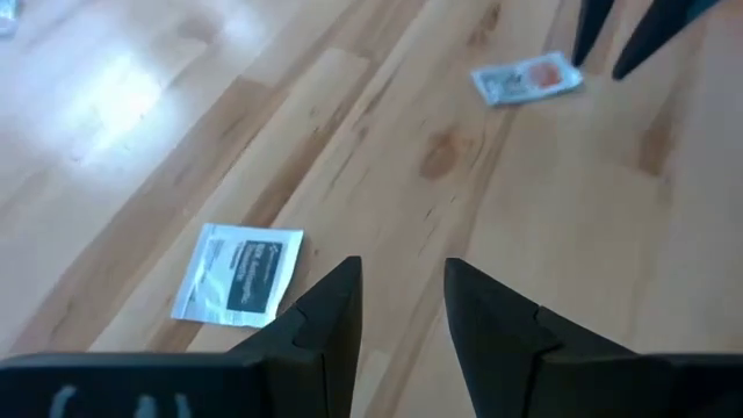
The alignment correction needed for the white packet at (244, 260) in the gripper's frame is 78 mm left and 35 mm down.
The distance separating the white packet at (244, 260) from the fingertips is 116 mm.
